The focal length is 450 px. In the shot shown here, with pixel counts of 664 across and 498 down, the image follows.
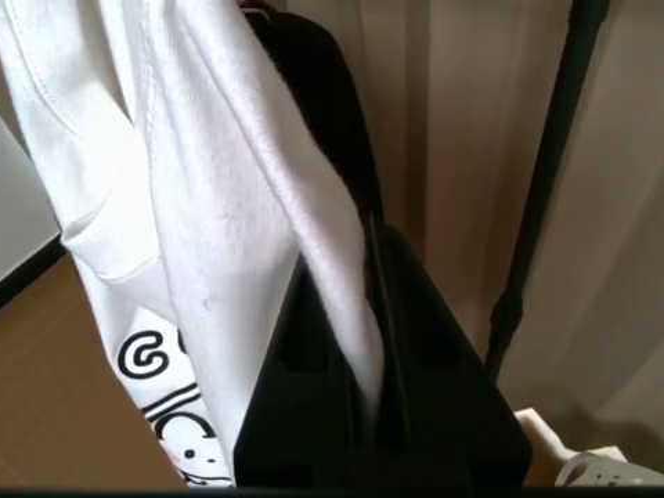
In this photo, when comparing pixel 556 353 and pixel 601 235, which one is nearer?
pixel 601 235

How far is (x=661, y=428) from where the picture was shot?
0.89m

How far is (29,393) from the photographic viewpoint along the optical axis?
1.40 meters

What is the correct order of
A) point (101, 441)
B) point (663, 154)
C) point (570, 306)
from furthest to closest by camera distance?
point (101, 441) → point (570, 306) → point (663, 154)

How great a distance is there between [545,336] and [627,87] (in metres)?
0.57

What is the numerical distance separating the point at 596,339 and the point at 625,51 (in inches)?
22.23

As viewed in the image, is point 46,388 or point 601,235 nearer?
point 601,235

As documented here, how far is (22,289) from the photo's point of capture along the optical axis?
1720 mm

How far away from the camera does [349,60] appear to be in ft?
2.28

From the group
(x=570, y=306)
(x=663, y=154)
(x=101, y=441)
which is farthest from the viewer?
(x=101, y=441)

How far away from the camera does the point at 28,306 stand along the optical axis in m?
1.67

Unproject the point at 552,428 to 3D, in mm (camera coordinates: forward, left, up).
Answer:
(1148, -568, -463)

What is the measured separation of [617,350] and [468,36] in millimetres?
638

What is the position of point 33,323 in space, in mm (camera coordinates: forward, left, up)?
(1606, 1111, -276)

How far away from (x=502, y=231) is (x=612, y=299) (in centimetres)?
21.5

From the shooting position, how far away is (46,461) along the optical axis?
1248mm

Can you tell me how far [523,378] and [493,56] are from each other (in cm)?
79.5

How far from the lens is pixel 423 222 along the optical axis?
85.7 cm

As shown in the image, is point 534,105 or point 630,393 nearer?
point 534,105

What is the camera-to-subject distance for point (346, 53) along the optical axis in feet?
2.26

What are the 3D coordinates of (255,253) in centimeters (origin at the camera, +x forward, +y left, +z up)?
(13.1, 2.3, -0.2)

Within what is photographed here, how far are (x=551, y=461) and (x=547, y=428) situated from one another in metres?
0.08

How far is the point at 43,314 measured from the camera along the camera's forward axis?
5.346 ft
